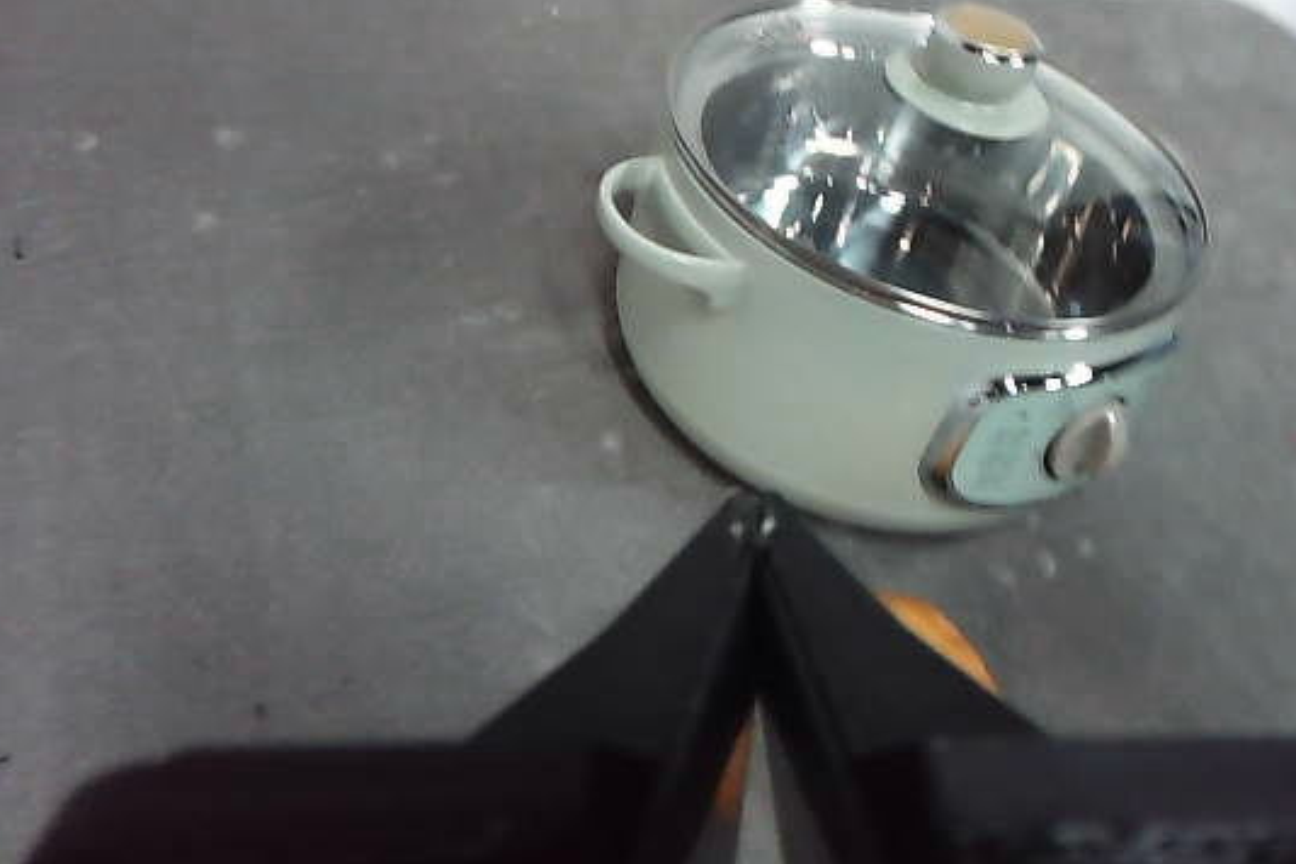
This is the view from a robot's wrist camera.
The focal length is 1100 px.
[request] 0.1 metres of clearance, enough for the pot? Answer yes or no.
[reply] no
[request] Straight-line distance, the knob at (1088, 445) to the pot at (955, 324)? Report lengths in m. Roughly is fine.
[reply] around 0.08 metres
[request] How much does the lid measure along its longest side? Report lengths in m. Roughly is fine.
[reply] around 0.24 metres
